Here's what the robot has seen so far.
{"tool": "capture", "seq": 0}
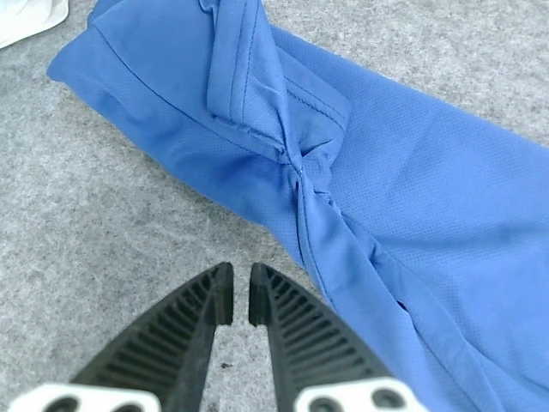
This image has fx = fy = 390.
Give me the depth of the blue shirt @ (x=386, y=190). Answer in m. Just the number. 0.192
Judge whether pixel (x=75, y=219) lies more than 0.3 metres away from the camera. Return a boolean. False
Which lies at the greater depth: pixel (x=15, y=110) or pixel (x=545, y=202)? pixel (x=15, y=110)
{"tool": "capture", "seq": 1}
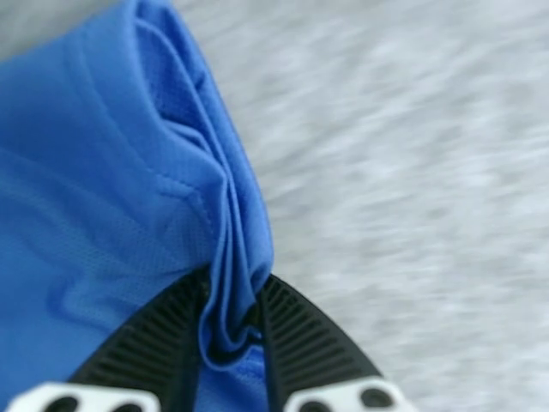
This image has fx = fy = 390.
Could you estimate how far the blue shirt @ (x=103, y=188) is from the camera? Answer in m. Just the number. 0.105
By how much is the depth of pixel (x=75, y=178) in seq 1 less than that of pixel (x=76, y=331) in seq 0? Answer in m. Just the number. 0.084
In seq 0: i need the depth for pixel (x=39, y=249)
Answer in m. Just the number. 0.200
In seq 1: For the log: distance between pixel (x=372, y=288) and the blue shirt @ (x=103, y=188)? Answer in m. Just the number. 0.084
